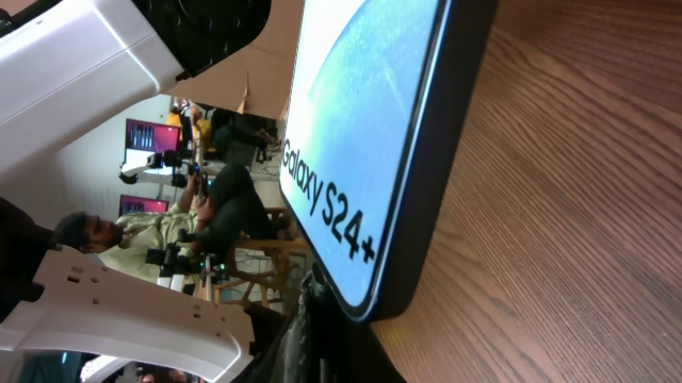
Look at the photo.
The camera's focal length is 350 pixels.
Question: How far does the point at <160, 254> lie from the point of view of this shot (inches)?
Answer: It's 60.3 inches away.

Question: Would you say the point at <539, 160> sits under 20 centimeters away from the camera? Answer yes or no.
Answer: No

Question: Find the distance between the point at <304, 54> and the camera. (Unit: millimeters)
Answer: 100 millimeters.

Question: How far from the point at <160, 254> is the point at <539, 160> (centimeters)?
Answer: 161.4 centimeters or so.

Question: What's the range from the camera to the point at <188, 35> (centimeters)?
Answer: Close to 17.8 centimeters.

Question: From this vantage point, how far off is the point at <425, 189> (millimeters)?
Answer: 47 millimeters, roughly.

